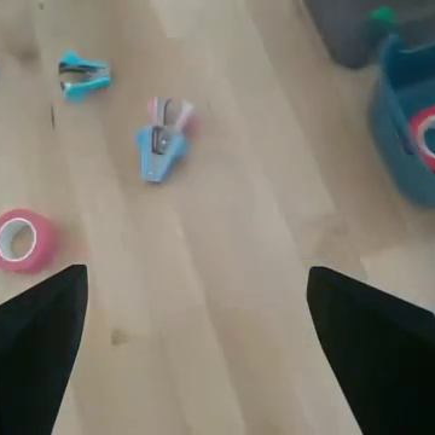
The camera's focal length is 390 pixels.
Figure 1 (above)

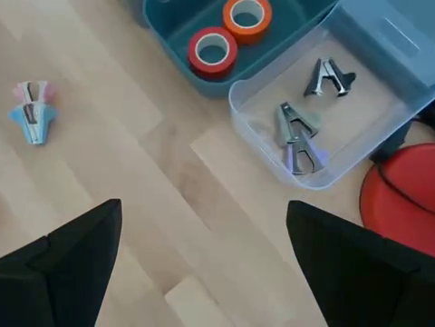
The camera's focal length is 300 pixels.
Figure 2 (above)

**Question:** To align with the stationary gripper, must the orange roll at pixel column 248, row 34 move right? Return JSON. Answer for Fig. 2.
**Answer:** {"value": false}

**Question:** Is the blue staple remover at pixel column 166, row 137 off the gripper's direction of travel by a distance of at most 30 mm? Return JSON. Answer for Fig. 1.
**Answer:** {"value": true}

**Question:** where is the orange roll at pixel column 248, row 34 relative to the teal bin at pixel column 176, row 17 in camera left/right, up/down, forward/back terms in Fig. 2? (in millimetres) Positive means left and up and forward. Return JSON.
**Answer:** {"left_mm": -91, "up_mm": -31, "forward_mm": -19}

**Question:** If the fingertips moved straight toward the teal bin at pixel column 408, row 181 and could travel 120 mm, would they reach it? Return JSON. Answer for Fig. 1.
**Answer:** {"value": false}

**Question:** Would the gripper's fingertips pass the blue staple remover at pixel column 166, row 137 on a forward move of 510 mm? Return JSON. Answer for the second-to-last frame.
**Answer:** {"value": true}

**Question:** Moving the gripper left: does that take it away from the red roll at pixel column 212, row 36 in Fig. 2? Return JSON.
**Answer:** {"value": true}

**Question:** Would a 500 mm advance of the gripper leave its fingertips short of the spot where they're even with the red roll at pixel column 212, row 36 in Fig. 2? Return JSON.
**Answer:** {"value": false}

